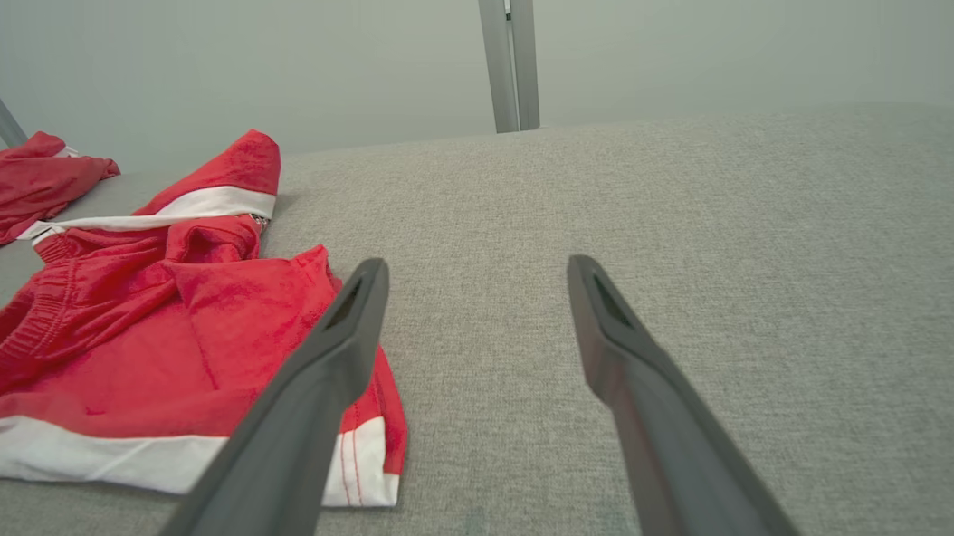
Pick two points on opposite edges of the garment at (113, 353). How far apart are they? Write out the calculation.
Real size ≈ 24.0 cm
Edge pixels: (14, 476), (277, 150)
Apparent size = √((277 − 14)² + (476 − 150)²) = 419 px
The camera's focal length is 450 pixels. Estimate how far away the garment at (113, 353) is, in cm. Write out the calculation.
Distance = focal length × real size / apparent size = 450 × 24.0 / 419 = 25.8 cm
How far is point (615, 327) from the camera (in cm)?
8.3
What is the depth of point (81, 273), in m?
0.267
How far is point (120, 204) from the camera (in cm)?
43.8
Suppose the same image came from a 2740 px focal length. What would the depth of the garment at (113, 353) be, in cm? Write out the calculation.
Distance = focal length × real size / apparent size = 2740 × 24.0 / 419 = 156.9 cm
